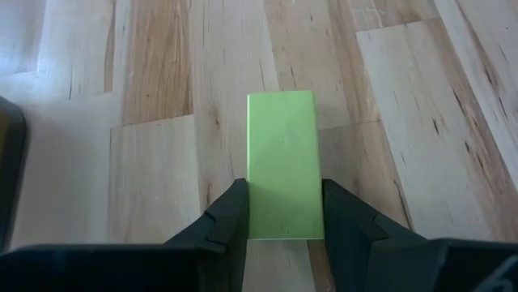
Hey, how wide's the light green bar block located at (285, 187) in m? -> 0.026
Tell me how far into the scene the light green bar block located at (285, 187) sits, measured from the camera. [m] -> 0.096
How long is the light green bar block located at (285, 187) physically in m? -> 0.055
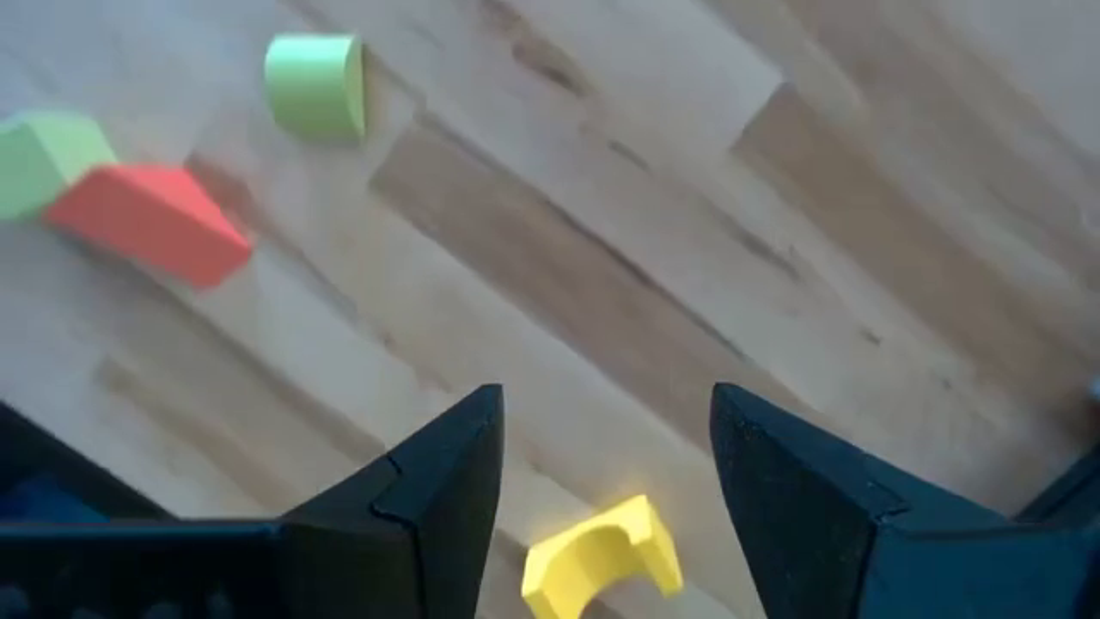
Hey, how wide's the light green cylinder block located at (311, 62) in m? -> 0.034
Tell me how far into the scene the red block located at (140, 208) sits, measured from the camera. [m] -> 0.196
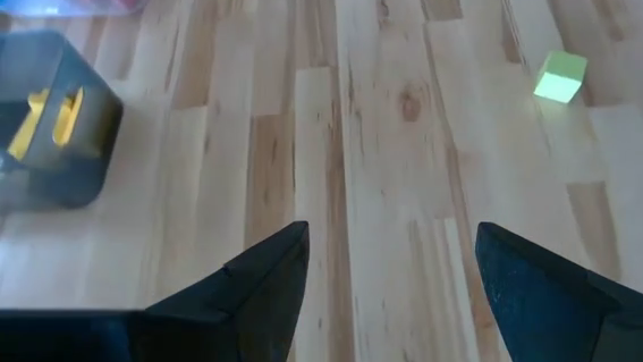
Hey, how wide's the light green block located at (560, 78) in m? -> 0.033
Tell me how far into the scene the light green block located at (560, 78) sits, measured from the camera. [m] -> 0.307
